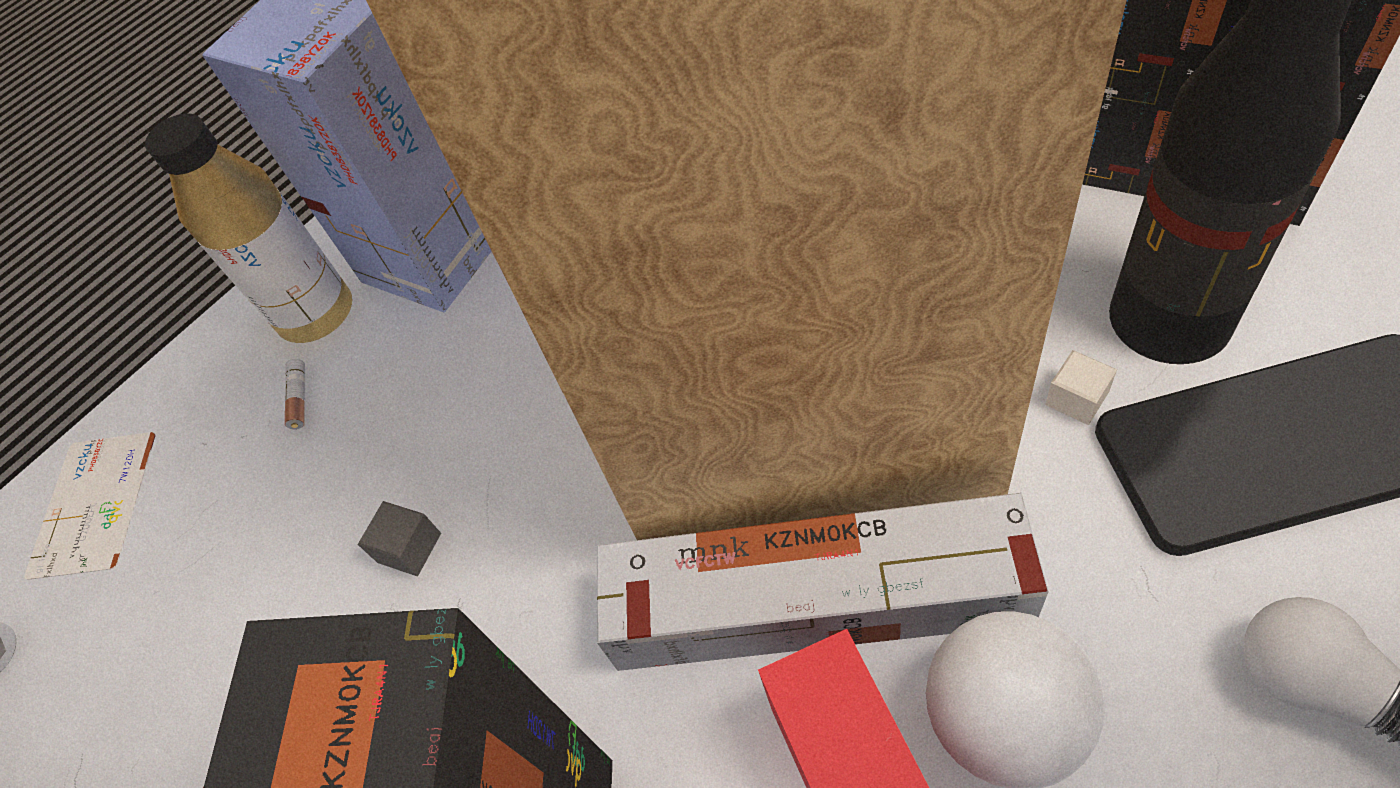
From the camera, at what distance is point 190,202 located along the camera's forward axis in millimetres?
497

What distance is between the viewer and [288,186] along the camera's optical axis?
72.42 inches

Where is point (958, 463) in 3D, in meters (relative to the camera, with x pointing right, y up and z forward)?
(0.114, -0.031, 0.426)

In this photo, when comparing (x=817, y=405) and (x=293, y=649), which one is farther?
(x=817, y=405)

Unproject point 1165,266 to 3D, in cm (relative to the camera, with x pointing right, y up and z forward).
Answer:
(21.2, 5.8, 44.0)

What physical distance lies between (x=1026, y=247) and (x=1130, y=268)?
0.619 feet

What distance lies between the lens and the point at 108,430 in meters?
0.573

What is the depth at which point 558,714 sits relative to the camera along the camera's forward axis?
1.153 ft

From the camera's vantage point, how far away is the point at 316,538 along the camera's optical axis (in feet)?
1.674

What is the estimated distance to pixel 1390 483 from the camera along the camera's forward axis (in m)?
0.429

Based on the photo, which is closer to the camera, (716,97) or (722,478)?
(716,97)

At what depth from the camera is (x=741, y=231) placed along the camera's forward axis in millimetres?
286

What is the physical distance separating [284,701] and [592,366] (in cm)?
13.8

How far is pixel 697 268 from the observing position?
29.7 centimetres

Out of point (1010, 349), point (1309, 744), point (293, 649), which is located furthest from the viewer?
point (1309, 744)

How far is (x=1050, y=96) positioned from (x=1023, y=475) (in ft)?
0.813

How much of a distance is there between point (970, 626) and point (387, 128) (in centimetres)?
36.7
